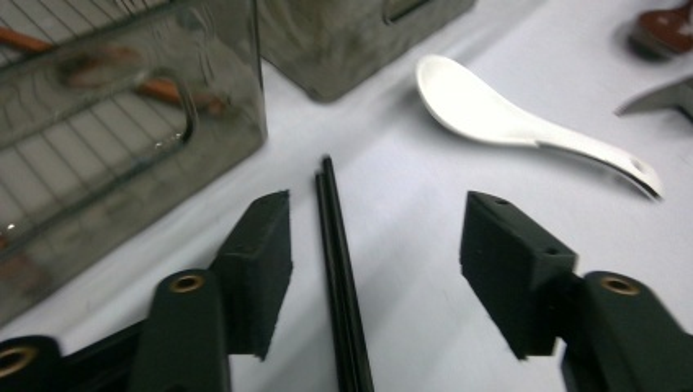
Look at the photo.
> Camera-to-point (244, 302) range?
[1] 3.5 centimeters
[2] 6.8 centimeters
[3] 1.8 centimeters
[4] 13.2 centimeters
[2]
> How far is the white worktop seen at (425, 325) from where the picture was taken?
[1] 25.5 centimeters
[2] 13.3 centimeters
[2]
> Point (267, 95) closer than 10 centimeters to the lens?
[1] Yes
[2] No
[2]
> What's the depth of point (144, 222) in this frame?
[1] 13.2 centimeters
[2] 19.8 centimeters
[1]
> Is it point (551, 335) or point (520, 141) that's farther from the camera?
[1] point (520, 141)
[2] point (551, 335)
[1]
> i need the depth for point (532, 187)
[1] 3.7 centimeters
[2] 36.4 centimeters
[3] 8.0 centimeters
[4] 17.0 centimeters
[4]
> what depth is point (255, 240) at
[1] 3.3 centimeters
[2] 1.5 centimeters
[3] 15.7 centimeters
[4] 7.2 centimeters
[4]
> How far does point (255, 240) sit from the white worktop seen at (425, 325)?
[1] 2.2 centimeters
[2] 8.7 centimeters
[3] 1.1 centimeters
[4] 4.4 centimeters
[2]
